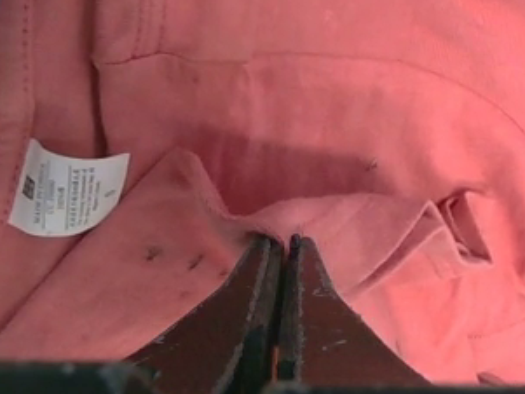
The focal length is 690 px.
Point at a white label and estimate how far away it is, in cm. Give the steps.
Pixel: (65, 194)
Opposite edges: (18, 185), (118, 200)
Apparent span = sqrt((118 - 18)^2 + (200 - 185)^2) = 101 px
Real span: about 2.7 cm
Distance = focal length * real span / apparent span = 690 * 2.7 / 101 = 18.4 cm
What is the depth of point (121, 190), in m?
0.196
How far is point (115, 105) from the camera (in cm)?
18.7
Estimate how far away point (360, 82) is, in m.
0.229
